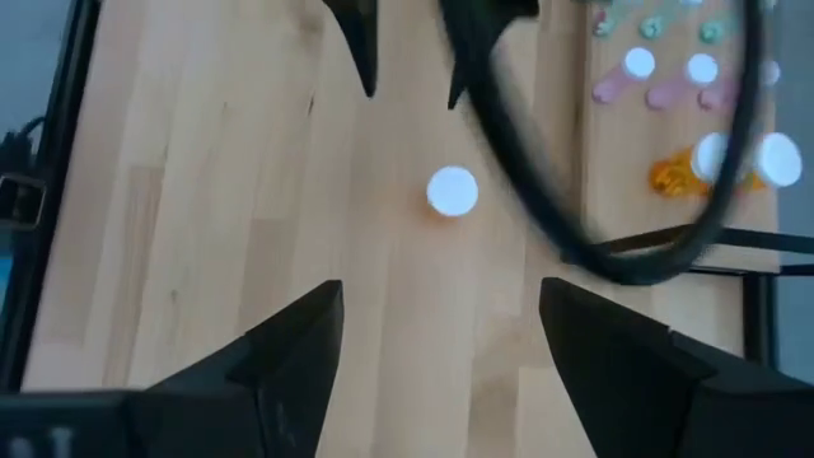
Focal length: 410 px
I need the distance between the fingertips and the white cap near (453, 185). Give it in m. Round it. Around 0.26 metres
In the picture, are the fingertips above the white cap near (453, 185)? No
